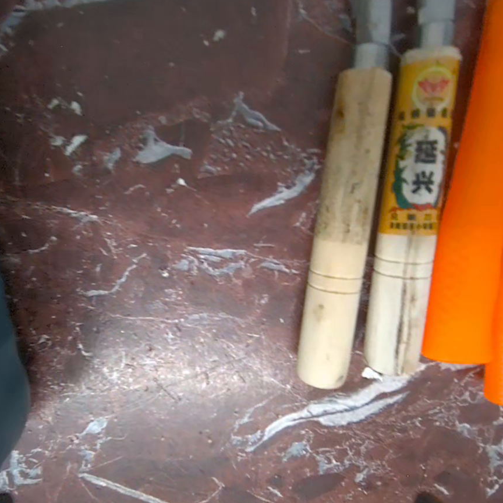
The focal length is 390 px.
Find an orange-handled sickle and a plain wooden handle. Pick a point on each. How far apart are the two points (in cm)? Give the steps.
Orange-handled sickle: pixel (474, 216), depth ≈ 16.5 cm
Plain wooden handle: pixel (354, 153), depth ≈ 15.8 cm
Gap across the image ≈ 5.8 cm
Depth gap = 16.5 - 15.8 = 0.7 cm
Total distance = √(gap across the image² + depth gap²) = √(5.8² + 0.7²) = 5.8 cm
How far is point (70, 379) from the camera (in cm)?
21.2
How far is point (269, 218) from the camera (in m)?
0.187
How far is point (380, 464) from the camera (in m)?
0.218
